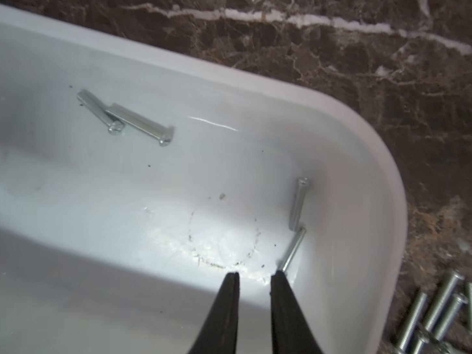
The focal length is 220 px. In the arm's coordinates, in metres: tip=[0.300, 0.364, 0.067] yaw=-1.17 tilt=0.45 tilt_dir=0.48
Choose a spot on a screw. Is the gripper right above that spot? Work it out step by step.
Screw: at (471, 287)
Where the gripper would land: (255, 244)
Offset right in the picture ≈ 0.144 m
Offset up in the picture ≈ -0.029 m
Picture right, in the arm's axes = (cos(yaw), sin(yaw)) = (cos(-1.17), sin(-1.17)) = (0.390, -0.921)
Picture up, in the arm's axes = (-sin(yaw), cos(yaw)) = (0.921, 0.390)
Move = offset right × picture right + offset up × picture up = 0.144 × (0.390, -0.921) + (-0.029) × (0.921, 0.390) = (0.029, -0.144) m
Target = tip + move = (0.300, 0.364) + (0.029, -0.144) = (0.329, 0.220) m
Length of the move = √(0.029² + (-0.144)²) = 0.147 m
Lined up (within 0.02 m)? 0.147 ≥ 0.02, so no
